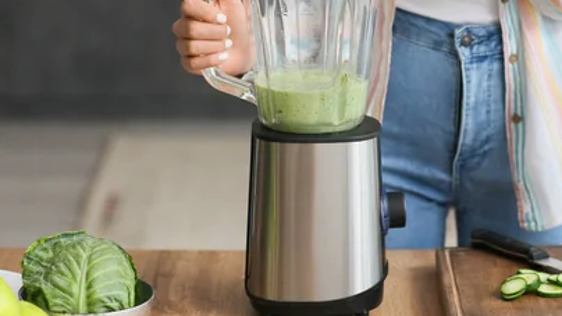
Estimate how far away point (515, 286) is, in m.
1.64
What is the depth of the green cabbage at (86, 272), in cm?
155.6
